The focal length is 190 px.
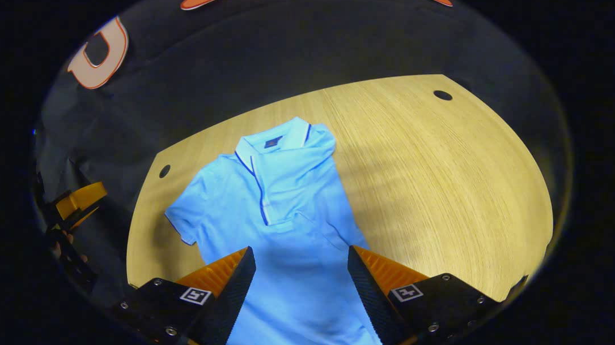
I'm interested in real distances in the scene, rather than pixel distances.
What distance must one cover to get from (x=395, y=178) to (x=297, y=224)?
16.3 centimetres

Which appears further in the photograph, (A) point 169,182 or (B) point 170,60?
(A) point 169,182

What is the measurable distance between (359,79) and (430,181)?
36.8 centimetres

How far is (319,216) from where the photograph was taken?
23.8 cm

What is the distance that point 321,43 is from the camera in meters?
0.309

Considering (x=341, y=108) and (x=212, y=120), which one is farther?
(x=212, y=120)

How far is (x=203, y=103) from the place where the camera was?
406 millimetres

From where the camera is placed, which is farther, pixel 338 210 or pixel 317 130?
pixel 317 130

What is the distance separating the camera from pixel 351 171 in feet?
0.925

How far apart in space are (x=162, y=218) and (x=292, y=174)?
34.7cm

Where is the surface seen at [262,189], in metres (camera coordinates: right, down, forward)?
(-0.072, 0.031, 0.284)

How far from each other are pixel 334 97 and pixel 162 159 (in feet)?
1.989

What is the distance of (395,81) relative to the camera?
42.3 centimetres

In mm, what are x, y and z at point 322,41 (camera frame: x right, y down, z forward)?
(41, -333, 304)

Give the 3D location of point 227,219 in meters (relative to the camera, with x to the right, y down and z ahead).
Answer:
(-0.134, 0.091, 0.277)

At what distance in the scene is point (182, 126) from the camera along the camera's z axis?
459 mm

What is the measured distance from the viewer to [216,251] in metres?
0.239

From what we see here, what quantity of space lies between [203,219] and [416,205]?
0.359 meters

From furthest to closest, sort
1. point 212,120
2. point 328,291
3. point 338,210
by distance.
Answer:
point 212,120
point 338,210
point 328,291

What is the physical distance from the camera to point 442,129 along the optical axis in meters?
0.282

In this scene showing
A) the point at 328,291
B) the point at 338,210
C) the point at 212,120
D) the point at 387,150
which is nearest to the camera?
the point at 328,291

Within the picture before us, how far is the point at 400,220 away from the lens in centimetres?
21.2

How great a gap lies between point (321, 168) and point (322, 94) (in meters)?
0.281
